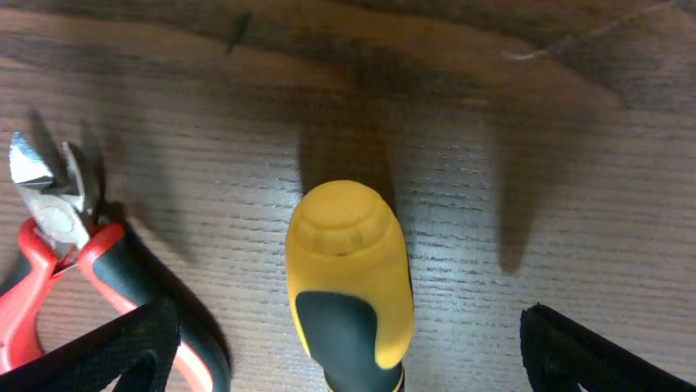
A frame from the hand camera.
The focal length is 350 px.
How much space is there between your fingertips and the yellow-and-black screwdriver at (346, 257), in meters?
It measures 0.037 meters.
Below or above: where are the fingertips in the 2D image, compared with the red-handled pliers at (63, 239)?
The fingertips appear below the red-handled pliers at (63, 239) in the 2D image.
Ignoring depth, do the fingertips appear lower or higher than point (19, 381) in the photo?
The fingertips are higher in the photo.
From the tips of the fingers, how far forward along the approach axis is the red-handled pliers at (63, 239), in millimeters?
7 millimeters along the approach axis.
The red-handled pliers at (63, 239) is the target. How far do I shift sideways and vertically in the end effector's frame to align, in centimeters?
The gripper should go 7.5 centimeters to the left and 2.1 centimeters up.
